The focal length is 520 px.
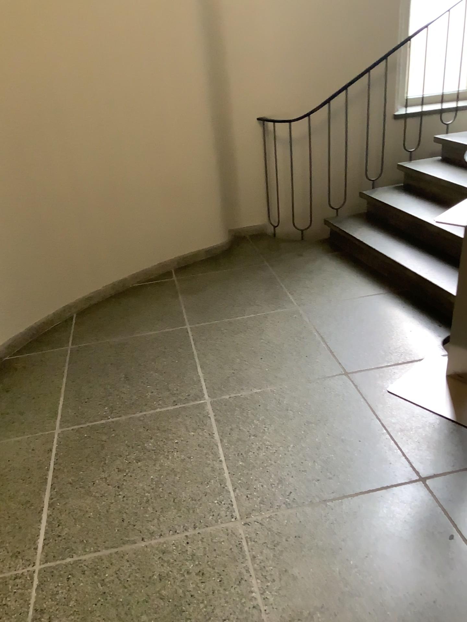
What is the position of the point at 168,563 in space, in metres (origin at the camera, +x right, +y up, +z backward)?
(-0.21, -0.83, -1.64)

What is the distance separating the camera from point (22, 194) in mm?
2838

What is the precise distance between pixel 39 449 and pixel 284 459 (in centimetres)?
103

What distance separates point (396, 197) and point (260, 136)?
3.74 feet

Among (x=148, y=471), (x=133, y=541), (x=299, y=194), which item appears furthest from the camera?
(x=299, y=194)

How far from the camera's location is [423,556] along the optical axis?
1593 millimetres

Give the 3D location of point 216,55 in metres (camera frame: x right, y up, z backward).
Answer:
(-0.11, 1.77, -3.68)

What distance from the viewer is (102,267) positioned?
343 cm

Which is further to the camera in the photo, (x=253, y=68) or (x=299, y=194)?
(x=299, y=194)

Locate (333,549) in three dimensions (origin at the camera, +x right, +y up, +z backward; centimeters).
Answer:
(32, -78, -164)

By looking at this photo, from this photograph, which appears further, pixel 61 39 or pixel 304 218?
pixel 304 218

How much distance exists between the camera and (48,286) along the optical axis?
3.11 m

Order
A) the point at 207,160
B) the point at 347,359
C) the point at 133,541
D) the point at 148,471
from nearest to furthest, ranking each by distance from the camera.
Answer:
the point at 133,541, the point at 148,471, the point at 347,359, the point at 207,160

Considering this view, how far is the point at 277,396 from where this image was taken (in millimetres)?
2371

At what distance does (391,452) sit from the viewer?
1987mm

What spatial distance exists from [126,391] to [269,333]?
854 mm

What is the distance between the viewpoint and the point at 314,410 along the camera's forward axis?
2.25 metres

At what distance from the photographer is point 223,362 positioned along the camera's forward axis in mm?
2656

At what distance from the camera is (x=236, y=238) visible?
425cm

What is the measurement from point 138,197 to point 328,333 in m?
1.60

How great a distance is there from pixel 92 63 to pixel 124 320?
4.99ft

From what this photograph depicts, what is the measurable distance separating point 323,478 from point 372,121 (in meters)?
3.23

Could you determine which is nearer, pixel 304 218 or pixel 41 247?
pixel 41 247
